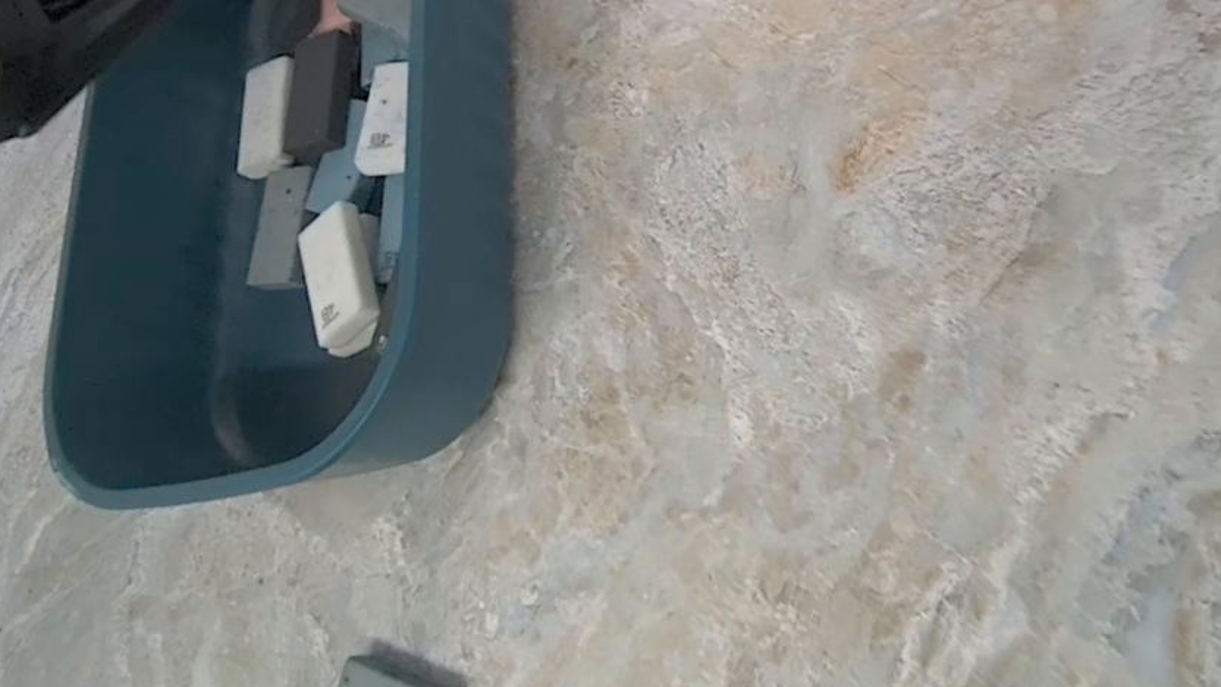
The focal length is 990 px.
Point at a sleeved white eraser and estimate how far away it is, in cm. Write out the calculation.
Pixel: (264, 99)
Endpoints: (262, 178), (266, 62)
Span in pixels = sqrt((266 - 262)^2 + (178 - 62)^2) = 116 px
True span ≈ 4.8 cm
Distance from the camera = focal length * true span / span in pixels = 990 * 4.8 / 116 = 41.0 cm
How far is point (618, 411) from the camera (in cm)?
31.5
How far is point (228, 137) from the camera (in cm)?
41.9
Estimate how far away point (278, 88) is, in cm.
41.2
